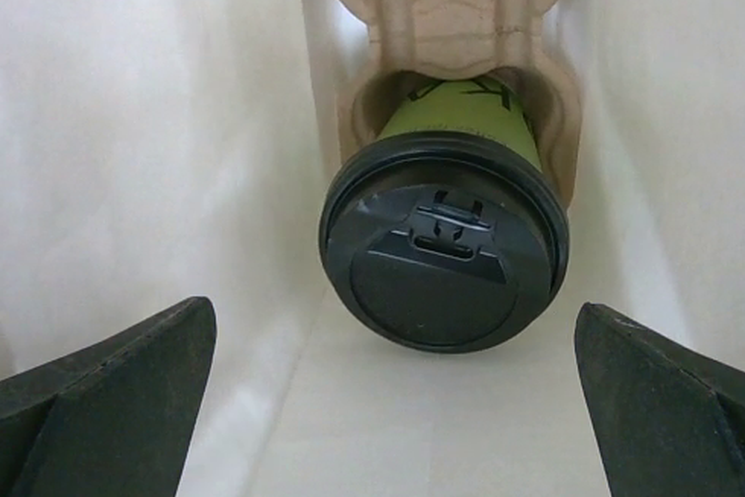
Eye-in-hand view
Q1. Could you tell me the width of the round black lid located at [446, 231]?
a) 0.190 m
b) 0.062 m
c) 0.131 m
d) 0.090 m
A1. d

